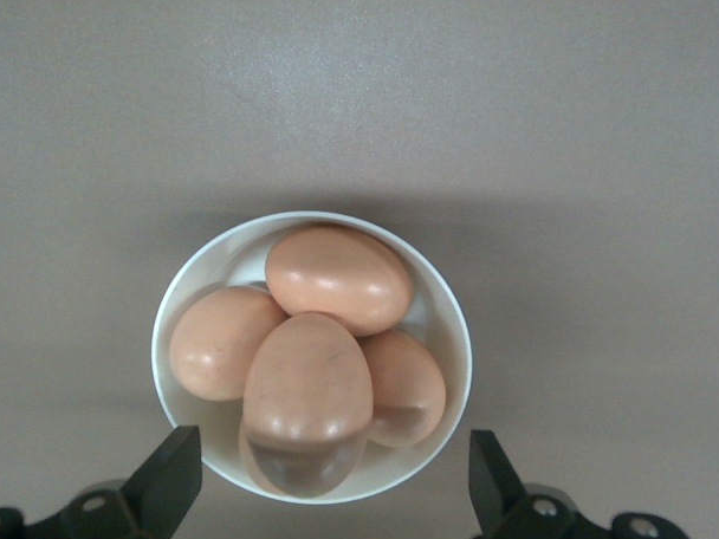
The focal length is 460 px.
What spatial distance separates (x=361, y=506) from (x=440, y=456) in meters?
0.05

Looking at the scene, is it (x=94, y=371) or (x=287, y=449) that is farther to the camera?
(x=94, y=371)

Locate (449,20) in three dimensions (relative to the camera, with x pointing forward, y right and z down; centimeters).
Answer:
(17.9, 3.6, -9.8)

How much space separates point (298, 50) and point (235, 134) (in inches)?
1.66

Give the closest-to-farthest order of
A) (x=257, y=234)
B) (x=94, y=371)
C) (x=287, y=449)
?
(x=287, y=449)
(x=257, y=234)
(x=94, y=371)

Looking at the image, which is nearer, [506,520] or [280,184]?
[506,520]

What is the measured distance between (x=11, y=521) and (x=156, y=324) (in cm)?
7.7

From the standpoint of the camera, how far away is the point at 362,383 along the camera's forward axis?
0.15 meters

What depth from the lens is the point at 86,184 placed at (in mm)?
199

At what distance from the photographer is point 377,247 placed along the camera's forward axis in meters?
0.17

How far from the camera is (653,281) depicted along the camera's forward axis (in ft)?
0.66

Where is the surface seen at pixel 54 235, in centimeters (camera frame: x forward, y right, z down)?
(20.5, -13.6, -1.5)

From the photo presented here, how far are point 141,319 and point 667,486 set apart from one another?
0.902ft

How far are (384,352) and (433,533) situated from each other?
0.13m

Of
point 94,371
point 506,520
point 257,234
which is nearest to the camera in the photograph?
point 506,520

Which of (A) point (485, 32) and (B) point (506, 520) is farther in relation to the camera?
(A) point (485, 32)

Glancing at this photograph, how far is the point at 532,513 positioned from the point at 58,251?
21.3 centimetres

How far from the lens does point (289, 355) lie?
149 mm

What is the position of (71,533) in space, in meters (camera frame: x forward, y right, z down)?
(0.095, -0.060, 0.055)

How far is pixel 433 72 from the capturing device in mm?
184

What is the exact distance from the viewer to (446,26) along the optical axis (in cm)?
17.9

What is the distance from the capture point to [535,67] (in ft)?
0.60

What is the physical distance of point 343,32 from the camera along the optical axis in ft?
0.59
